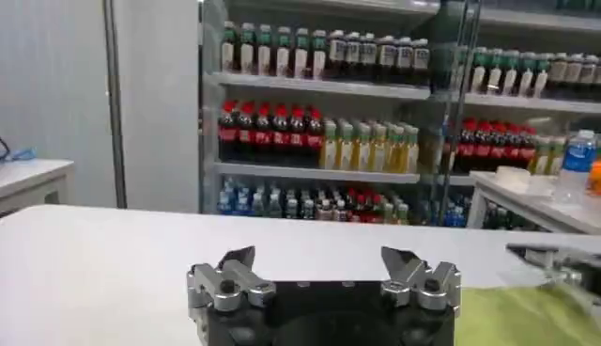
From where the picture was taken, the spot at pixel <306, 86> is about 1.24 m away.
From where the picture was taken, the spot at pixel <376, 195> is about 1.40 m away.
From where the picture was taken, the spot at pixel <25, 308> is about 0.33 m away.
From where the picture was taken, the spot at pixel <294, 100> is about 1.53 m away.
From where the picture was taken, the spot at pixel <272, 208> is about 1.33 m away.
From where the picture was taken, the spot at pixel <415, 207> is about 1.38 m away.
